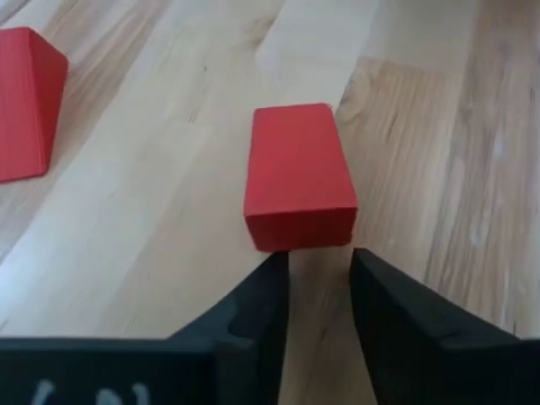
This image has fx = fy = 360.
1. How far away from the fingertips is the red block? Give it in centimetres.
3.1
